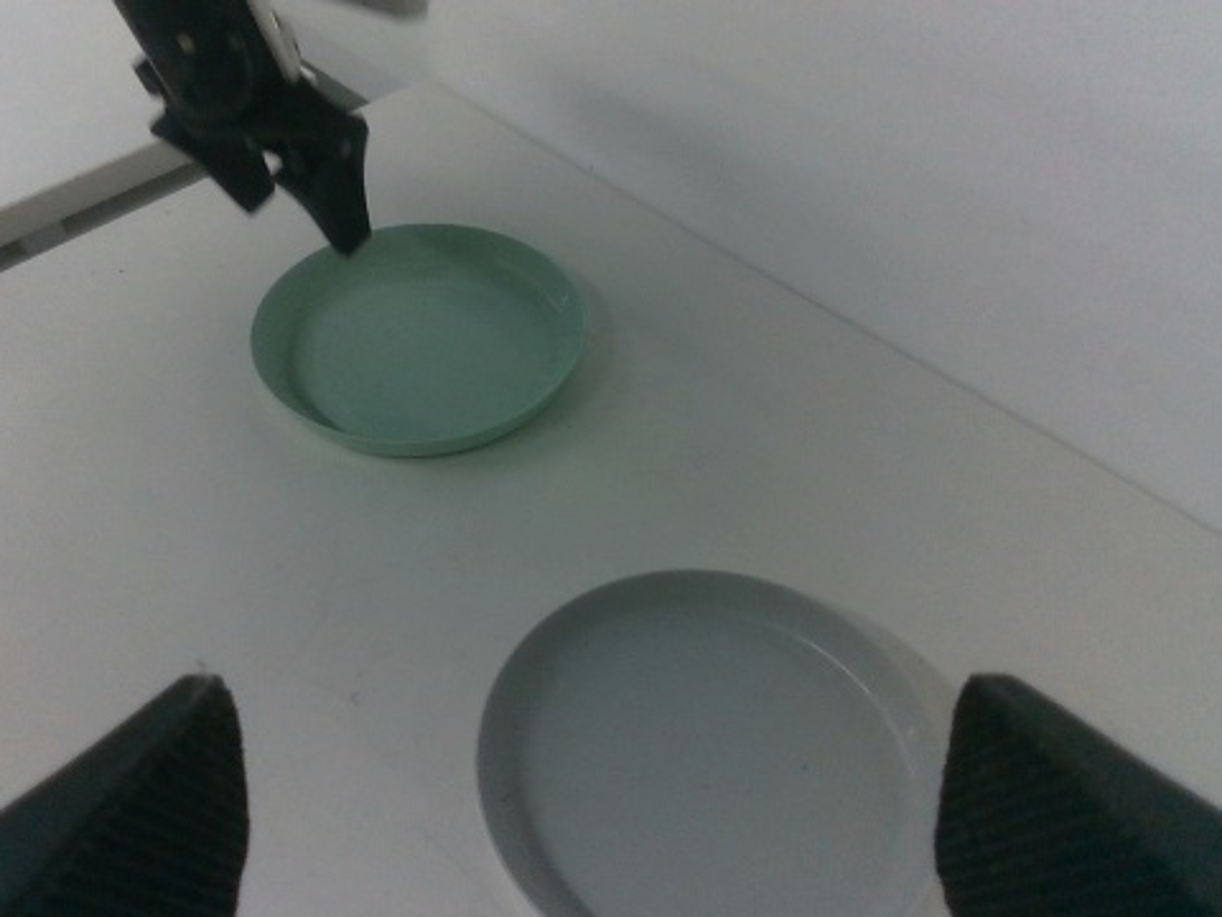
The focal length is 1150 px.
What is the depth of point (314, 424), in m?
0.60
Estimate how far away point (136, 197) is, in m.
0.80
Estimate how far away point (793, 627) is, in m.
0.53
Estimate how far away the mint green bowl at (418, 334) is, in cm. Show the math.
Physical size ≈ 18.6 cm
Edge pixels: (253, 340), (581, 340)
Size in pixels = 581 - 253 = 328 px
Depth = focal length × physical size / size in pixels = 1150 × 18.6 / 328 = 65.2 cm
